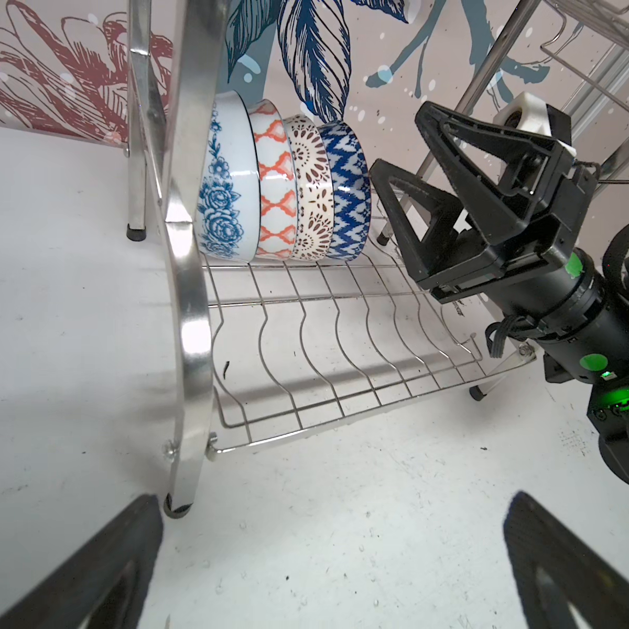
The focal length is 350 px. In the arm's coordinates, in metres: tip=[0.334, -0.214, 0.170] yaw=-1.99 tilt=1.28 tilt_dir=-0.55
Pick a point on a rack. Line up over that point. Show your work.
Rack: at (372, 344)
Going straight down, the gripper lands at: (214, 605)
Error right in the image ≈ 0.118 m
Error up in the image ≈ 0.207 m
Image right, in the arm's axes = (cos(yaw), sin(yaw)) = (cos(-1.99), sin(-1.99)) = (-0.407, -0.913)
Image up, in the arm's axes = (-sin(yaw), cos(yaw)) = (0.913, -0.407)
Move = error right * image right + error up * image up = 0.118 * (-0.407, -0.913) + 0.207 * (0.913, -0.407) = (0.141, -0.192) m
Target = tip + move = (0.334, -0.214) + (0.141, -0.192) = (0.475, -0.406) m
Distance to move = sqrt(0.141^2 + (-0.192)^2) = 0.238 m
Lined up to begin with (within 0.02 m)? 0.238 >= 0.02, so no
